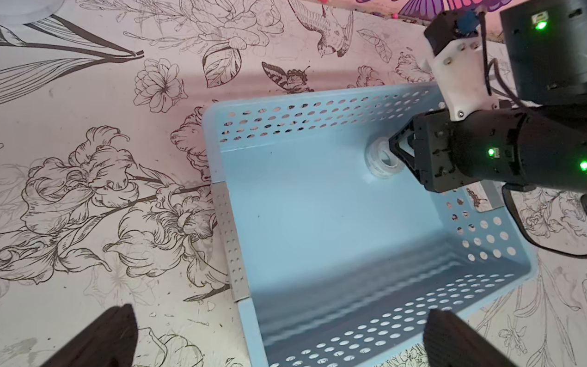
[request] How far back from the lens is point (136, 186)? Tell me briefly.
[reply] Relative to the camera, point (136, 186) sits at a depth of 0.292 m.
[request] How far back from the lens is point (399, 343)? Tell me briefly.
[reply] Relative to the camera, point (399, 343) sits at a depth of 0.249 m.
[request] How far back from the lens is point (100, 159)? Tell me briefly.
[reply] Relative to the camera, point (100, 159) sits at a depth of 0.288 m.
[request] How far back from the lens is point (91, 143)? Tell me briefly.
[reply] Relative to the camera, point (91, 143) sits at a depth of 0.288 m.
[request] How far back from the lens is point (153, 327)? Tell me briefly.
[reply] Relative to the camera, point (153, 327) sits at a depth of 0.267 m.
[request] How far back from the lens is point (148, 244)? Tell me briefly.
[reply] Relative to the camera, point (148, 244) sits at a depth of 0.282 m.
